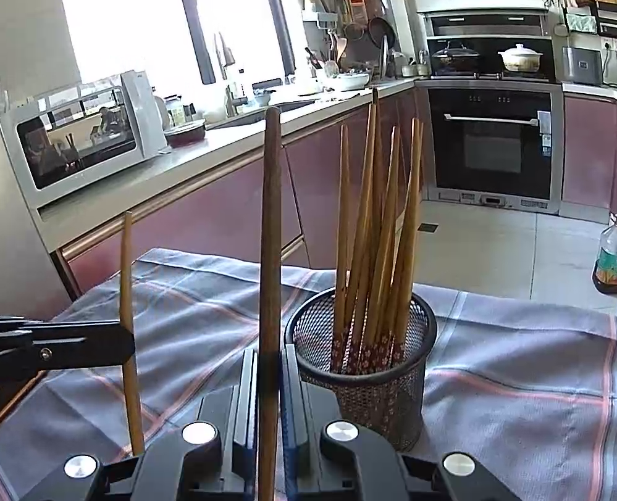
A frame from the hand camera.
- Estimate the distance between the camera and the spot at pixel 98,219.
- 2.1 ft.
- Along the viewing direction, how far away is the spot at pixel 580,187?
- 5.9 ft.
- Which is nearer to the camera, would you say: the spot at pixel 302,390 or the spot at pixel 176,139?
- The spot at pixel 302,390.
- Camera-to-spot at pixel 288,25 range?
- 6.9 ft.
